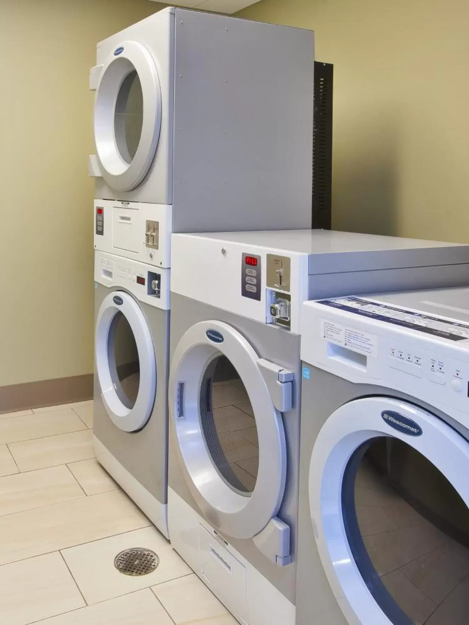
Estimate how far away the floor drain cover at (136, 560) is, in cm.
218.9
